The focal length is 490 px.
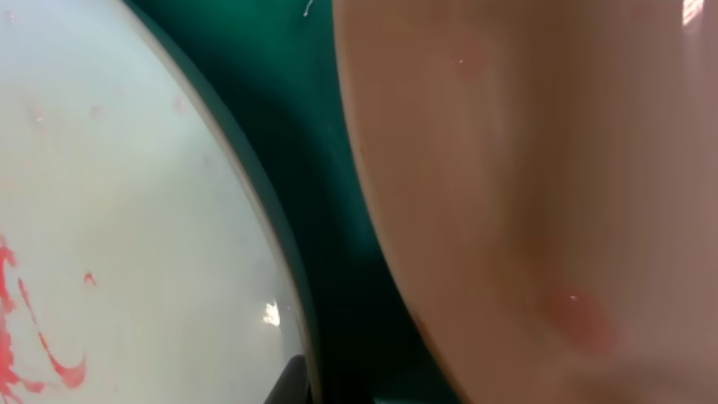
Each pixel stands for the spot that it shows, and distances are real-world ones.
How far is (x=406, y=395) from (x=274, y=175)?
4.9cm

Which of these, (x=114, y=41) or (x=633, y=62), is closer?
(x=633, y=62)

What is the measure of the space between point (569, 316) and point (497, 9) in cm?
4.7

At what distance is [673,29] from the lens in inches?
2.56

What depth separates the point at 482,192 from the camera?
0.07 meters

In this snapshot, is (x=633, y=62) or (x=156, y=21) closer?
(x=633, y=62)

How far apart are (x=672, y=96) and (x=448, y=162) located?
3.0cm

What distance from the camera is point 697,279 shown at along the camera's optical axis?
7.3 cm

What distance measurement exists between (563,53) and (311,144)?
0.04 metres

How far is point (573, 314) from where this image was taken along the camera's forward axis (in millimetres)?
78

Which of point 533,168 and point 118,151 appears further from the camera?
point 118,151

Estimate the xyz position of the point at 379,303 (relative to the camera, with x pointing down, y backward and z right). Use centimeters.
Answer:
(1.9, -9.0, 0.3)

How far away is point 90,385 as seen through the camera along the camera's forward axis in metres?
0.12

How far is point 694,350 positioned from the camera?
2.97 inches

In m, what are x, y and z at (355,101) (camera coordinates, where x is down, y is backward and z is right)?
(-0.016, -0.075, -0.001)

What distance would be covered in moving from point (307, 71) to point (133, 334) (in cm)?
7.4

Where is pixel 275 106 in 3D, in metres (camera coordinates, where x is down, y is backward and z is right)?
(-0.017, -0.085, -0.015)

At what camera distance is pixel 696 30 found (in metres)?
0.06

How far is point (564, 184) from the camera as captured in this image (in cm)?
7.3

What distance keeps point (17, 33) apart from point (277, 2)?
6.1cm

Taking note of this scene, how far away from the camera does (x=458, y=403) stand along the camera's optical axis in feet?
0.30
